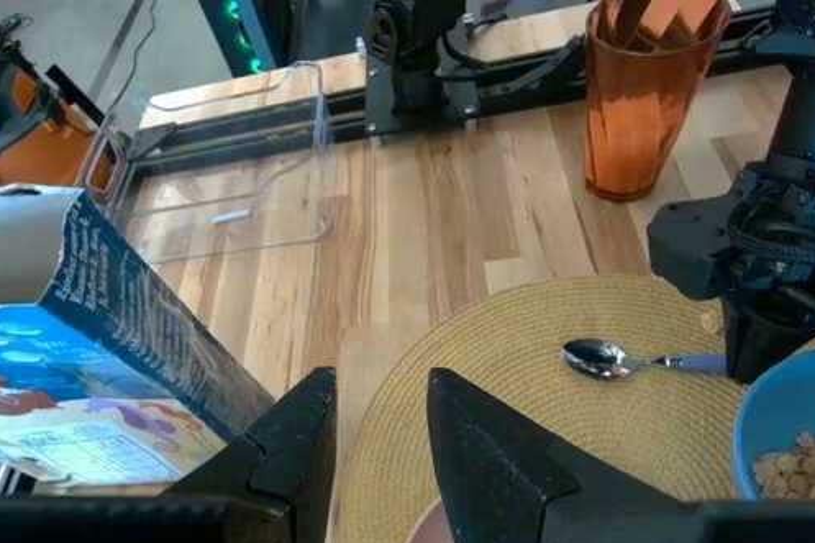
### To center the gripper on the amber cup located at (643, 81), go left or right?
Right.

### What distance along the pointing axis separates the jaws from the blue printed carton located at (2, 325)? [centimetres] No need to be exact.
12 cm.

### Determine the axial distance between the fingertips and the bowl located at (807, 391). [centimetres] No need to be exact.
18 cm.

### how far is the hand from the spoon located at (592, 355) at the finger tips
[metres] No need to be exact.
0.35 m.

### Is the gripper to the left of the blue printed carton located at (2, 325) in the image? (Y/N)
N.

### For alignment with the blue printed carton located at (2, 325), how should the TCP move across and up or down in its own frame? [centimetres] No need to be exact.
16 cm to the left, 3 cm down.

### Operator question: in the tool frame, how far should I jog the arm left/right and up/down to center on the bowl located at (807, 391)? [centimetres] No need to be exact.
27 cm to the right, 11 cm down.

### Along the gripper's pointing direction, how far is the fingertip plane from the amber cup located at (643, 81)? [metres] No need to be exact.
0.33 m.

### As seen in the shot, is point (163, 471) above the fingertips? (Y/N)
N.

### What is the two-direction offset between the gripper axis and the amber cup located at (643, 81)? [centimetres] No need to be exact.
21 cm to the right, 7 cm up.

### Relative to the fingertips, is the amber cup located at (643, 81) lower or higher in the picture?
Higher.

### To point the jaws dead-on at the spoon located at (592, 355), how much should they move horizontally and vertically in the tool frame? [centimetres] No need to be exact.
18 cm to the right, 12 cm down.

